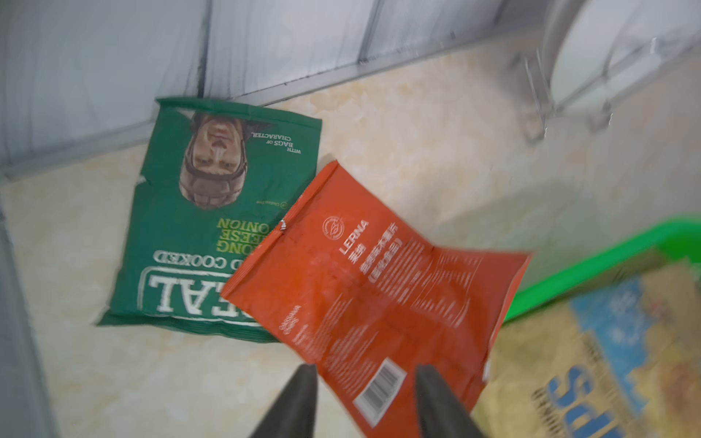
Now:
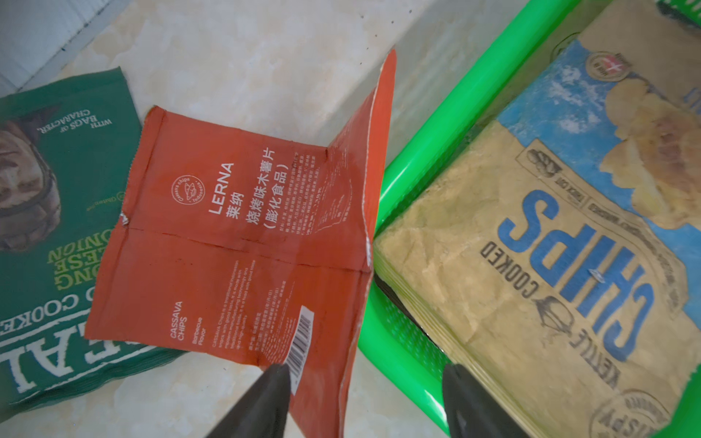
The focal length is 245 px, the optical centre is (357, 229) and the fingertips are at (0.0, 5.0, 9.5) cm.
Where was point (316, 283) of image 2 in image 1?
[412, 353]
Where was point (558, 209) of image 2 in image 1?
[592, 389]
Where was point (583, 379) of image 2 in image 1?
out of view
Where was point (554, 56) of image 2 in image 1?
[618, 278]
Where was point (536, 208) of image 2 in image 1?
[577, 380]
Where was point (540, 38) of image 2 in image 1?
[614, 265]
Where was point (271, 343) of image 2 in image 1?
[342, 368]
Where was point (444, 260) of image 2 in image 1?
[505, 385]
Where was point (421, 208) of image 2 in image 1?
[500, 337]
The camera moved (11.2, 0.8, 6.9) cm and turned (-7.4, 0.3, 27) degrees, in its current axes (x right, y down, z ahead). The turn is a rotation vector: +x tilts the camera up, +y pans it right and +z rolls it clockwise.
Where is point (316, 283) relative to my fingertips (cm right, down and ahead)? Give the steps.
Same point in image 1: (412, 353)
Lens distortion: small
Without the rotation = (412, 353) rotated by (7.4, -0.3, -27) degrees = (449, 281)
Disparity in x = 449 - 316 = 133 px
Pixels from centre = 449 - 357 = 92 px
Depth = (focal length * move right - pixels from centre * move ahead) / disparity = (245 * 11.2 - 92 * 6.9) / 133 = (2744 - 634.8) / 133 = 2109.2 / 133 = 15.9 cm
Right of the camera: about -2.6 cm
Down from the camera: about 3.3 cm
From the fingertips = (right, down, depth) - fingertips = (-2.6, 3.3, 15.9) - (0.0, 5.0, 9.5) = (-2.6, -1.7, 6.4) cm
Is that point where the fingertips would close? no
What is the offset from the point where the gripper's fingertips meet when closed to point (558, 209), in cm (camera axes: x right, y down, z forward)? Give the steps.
Same point in image 1: (592, 389)
Lens distortion: small
Without the rotation = (592, 389) rotated by (7.4, -0.3, -27) degrees = (617, 233)
Disparity in x = 617 - 558 = 59 px
Pixels from centre = 617 - 357 = 260 px
Depth = (focal length * move right - pixels from centre * move ahead) / disparity = (245 * 11.2 - 260 * 6.9) / 59 = (2744 - 1794) / 59 = 950 / 59 = 16.1 cm
Right of the camera = (x - centre x) * depth / focal length = (558 - 357) * 16.1 / 245 = 13.2 cm
Down from the camera = (y - centre y) * depth / focal length = (209 - 229) * 16.1 / 245 = -1.3 cm
From the fingertips = (right, down, depth) - fingertips = (13.2, -1.3, 16.1) - (0.0, 5.0, 9.5) = (13.2, -6.3, 6.6) cm
Is that point where the fingertips would close? no
